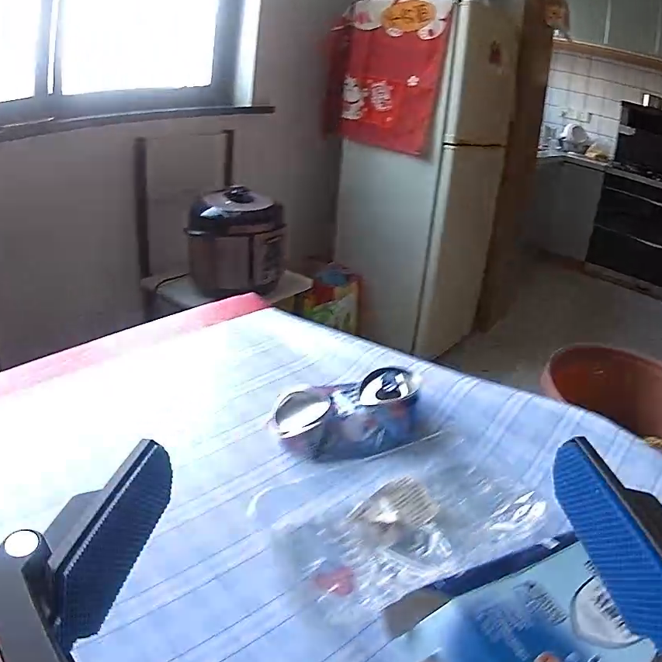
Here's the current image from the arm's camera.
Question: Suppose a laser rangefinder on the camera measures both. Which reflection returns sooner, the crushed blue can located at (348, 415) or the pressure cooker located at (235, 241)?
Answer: the crushed blue can

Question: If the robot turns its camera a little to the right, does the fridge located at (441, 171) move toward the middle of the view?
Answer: yes

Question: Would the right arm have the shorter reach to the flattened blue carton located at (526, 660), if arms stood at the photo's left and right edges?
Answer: yes

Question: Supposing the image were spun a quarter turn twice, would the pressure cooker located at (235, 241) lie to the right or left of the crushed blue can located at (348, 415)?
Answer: right

